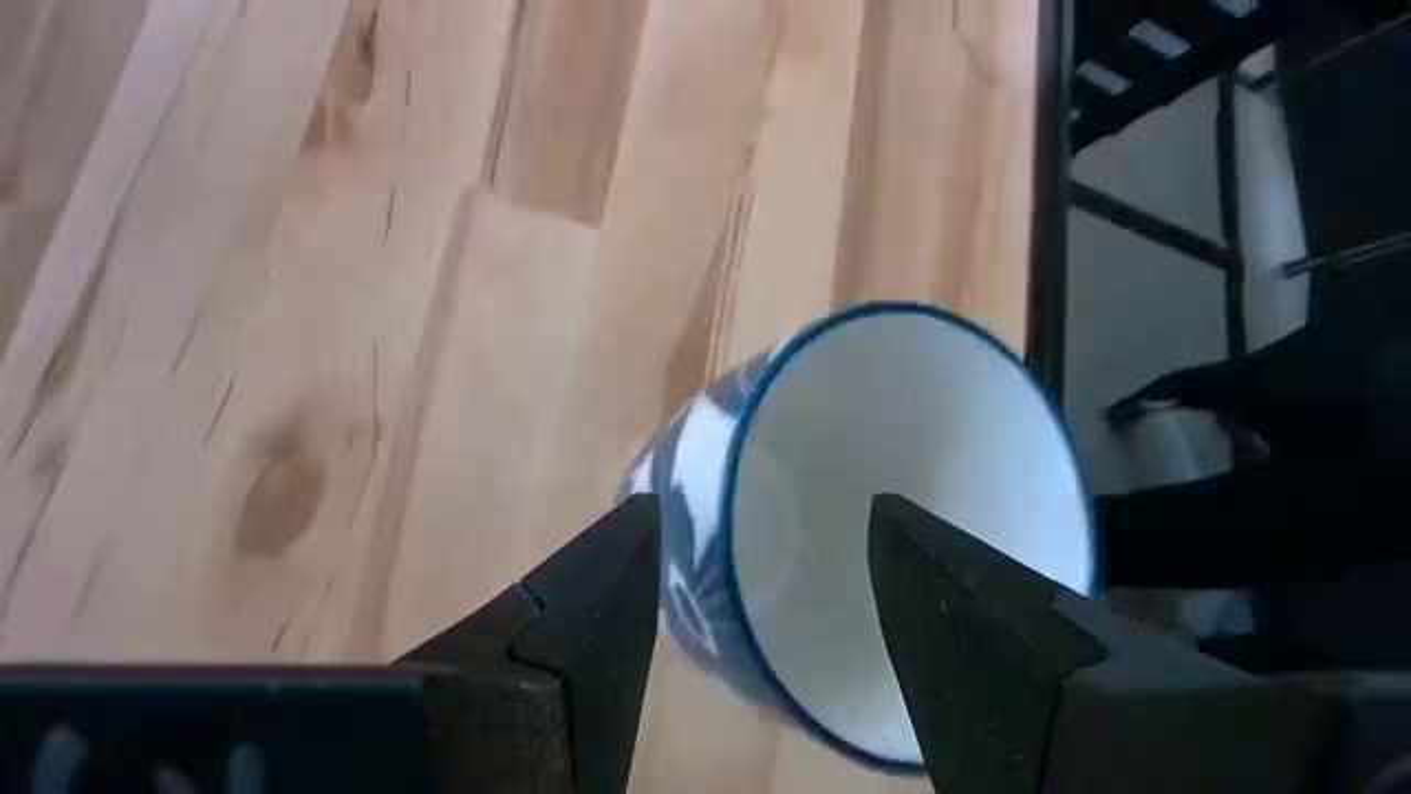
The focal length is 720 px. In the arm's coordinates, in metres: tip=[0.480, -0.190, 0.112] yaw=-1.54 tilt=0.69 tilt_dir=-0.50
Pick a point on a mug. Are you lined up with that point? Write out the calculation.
Mug: at (889, 406)
Spot straight below the gripper: (745, 531)
Error right in the image ≈ 0.037 m
Error up in the image ≈ 0.027 m
Image right, in the arm's axes = (cos(yaw), sin(yaw)) = (cos(-1.54), sin(-1.54)) = (0.031, -1.000)
Image up, in the arm's axes = (-sin(yaw), cos(yaw)) = (1.000, 0.031)
Move = error right × image right + error up × image up = 0.037 × (0.031, -1.000) + 0.027 × (1.000, 0.031) = (0.028, -0.036) m
Goal = tip + move = (0.480, -0.190) + (0.028, -0.036) = (0.508, -0.226) m
Distance to move = √(0.028² + (-0.036)²) = 0.046 m
Lined up (within 0.02 m)? 0.046 ≥ 0.02, so no
